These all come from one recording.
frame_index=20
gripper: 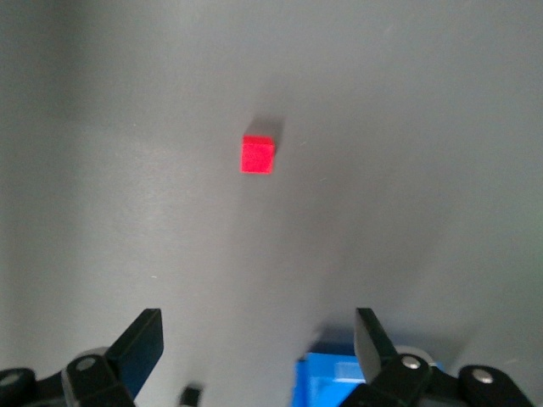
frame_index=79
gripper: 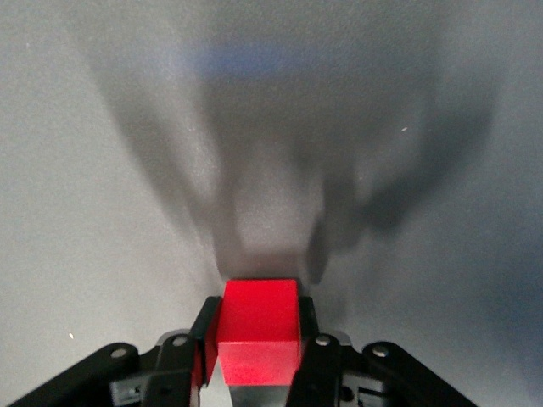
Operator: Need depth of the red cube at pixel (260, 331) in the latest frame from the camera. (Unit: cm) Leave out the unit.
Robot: 13.5
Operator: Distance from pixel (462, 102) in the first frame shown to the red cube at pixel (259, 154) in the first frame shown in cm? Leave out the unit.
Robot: 25.6
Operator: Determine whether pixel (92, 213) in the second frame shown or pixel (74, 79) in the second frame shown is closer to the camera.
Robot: pixel (74, 79) in the second frame shown
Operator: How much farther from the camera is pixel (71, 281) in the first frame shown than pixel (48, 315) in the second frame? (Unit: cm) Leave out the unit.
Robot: 30.3
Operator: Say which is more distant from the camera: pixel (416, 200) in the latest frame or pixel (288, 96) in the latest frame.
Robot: pixel (416, 200) in the latest frame
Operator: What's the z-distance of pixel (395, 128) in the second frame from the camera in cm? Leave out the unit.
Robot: 12.2
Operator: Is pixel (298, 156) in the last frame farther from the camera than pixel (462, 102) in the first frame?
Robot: no
